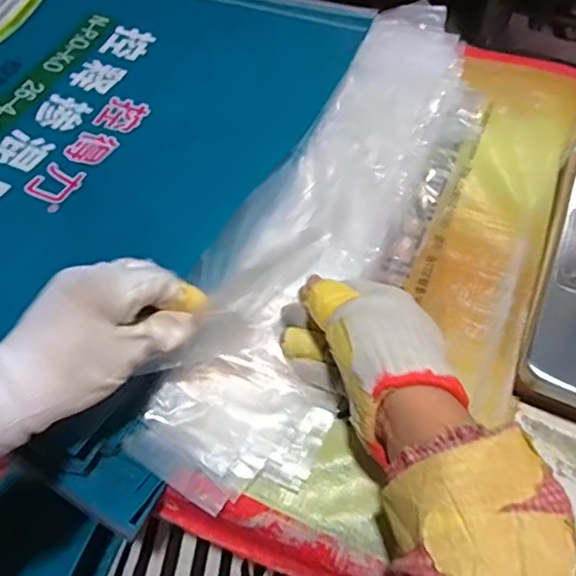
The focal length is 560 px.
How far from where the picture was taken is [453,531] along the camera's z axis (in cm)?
24.9

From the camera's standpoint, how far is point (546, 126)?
1.681 feet

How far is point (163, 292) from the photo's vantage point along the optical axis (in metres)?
0.325

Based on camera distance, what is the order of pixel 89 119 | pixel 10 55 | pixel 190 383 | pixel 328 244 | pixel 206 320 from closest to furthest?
pixel 206 320 < pixel 190 383 < pixel 328 244 < pixel 89 119 < pixel 10 55

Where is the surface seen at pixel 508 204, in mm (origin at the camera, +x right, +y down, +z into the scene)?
(188, -72, 463)

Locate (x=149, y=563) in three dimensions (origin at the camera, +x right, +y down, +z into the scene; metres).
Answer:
(-0.106, 0.211, 0.459)

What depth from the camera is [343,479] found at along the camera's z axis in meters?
0.369

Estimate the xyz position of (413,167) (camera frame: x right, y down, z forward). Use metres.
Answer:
(0.111, -0.106, 0.476)

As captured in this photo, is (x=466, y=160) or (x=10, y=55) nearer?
(x=466, y=160)

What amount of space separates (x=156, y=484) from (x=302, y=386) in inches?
4.36

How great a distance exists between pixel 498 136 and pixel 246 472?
36.6 centimetres

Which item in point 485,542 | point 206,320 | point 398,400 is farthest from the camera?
point 206,320

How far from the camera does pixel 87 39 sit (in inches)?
23.70

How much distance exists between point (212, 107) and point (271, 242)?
0.241m

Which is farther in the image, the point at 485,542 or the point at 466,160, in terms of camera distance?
the point at 466,160

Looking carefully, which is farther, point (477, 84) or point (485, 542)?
point (477, 84)

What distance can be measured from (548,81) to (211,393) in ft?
1.512

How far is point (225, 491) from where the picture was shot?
36.1 centimetres

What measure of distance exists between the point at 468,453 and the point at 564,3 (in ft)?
6.162

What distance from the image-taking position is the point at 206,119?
0.600 metres

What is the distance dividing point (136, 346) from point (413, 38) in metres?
0.410

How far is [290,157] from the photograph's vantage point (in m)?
0.484

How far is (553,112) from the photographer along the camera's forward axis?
526 mm
